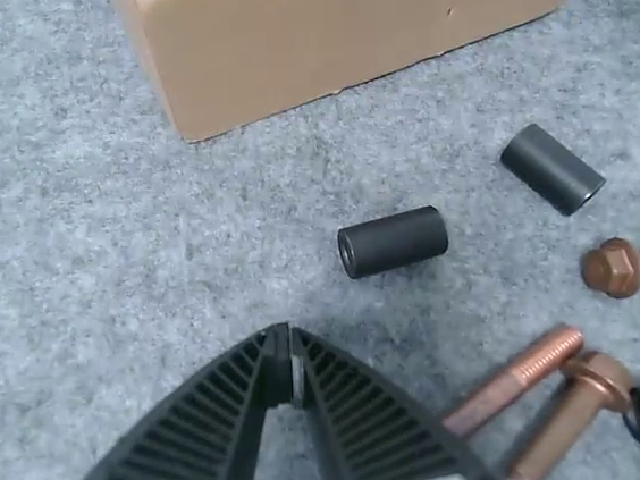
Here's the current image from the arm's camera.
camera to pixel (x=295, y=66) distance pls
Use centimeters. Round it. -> Roughly 19 centimeters
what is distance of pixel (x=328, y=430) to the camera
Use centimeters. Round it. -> Roughly 9 centimeters
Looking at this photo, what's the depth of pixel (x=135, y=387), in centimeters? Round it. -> Roughly 16 centimeters
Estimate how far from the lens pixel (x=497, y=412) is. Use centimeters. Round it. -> Roughly 15 centimeters
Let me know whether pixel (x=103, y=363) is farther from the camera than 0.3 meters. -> No
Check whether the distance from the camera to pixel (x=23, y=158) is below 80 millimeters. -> No
